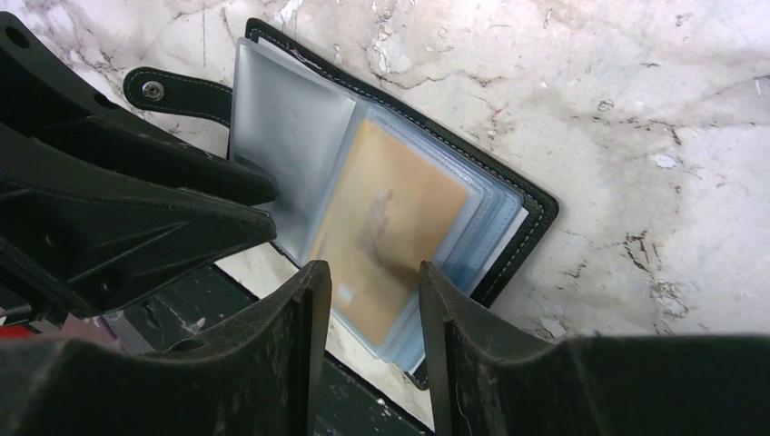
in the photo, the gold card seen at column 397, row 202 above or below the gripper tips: above
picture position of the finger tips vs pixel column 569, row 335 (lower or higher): higher
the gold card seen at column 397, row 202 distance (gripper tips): 1in
